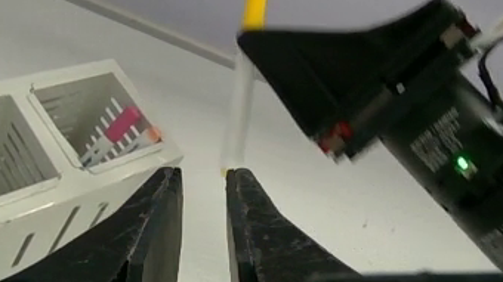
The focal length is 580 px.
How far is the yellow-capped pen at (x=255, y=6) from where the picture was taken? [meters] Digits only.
0.347
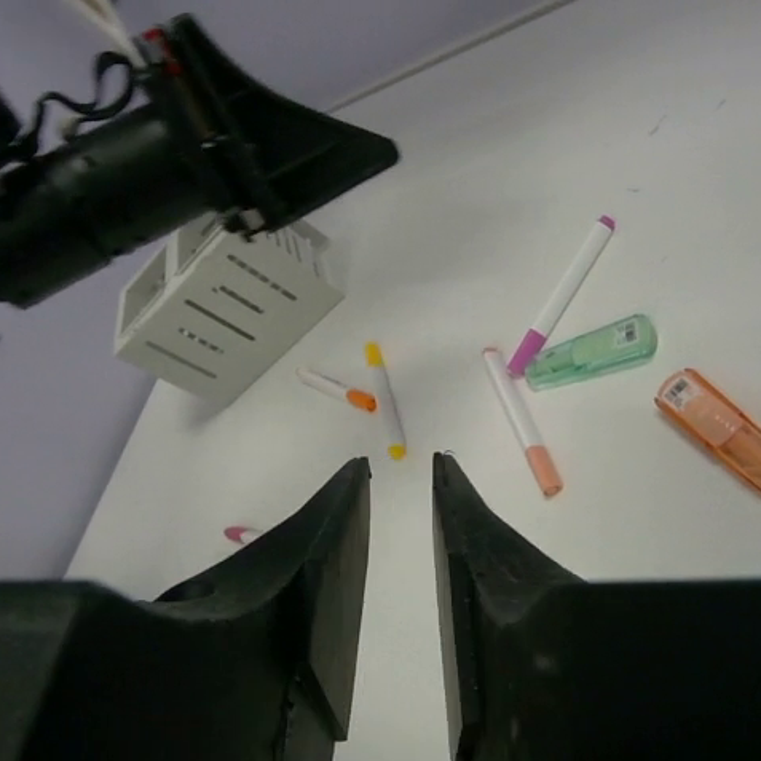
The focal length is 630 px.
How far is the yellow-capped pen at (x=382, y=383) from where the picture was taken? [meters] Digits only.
0.507
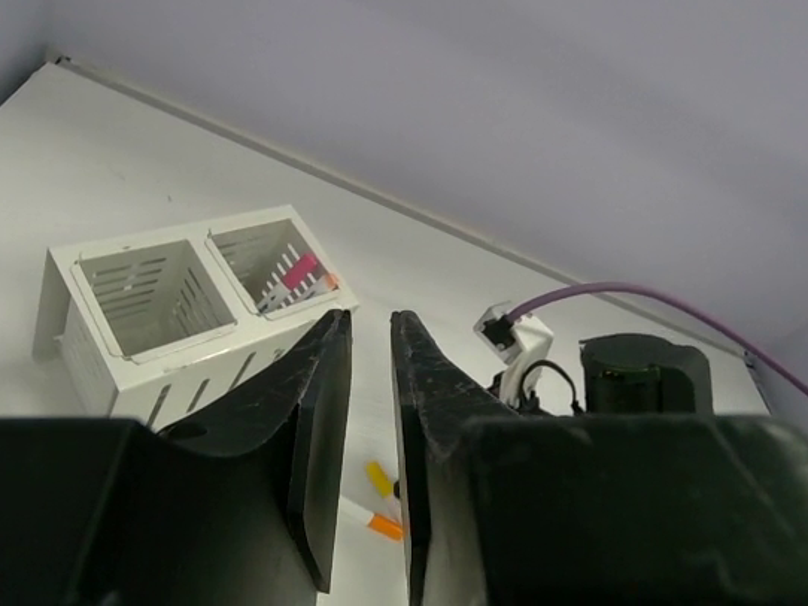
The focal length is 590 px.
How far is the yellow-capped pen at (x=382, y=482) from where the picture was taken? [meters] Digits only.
0.500
